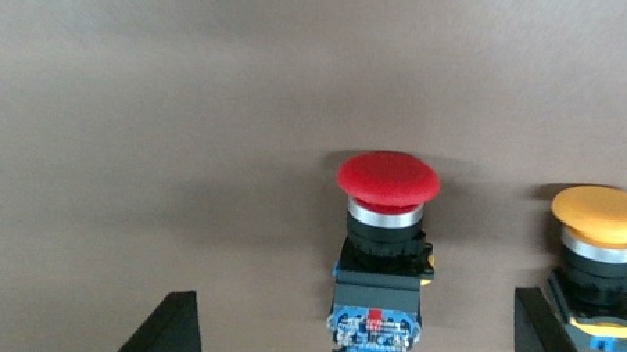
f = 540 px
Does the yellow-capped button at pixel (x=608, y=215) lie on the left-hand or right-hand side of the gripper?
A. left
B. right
B. right
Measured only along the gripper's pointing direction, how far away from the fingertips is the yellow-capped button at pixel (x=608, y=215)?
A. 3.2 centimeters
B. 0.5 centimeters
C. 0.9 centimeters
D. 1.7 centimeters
A. 3.2 centimeters
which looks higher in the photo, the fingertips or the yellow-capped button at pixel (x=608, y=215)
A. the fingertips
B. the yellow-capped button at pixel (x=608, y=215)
B. the yellow-capped button at pixel (x=608, y=215)
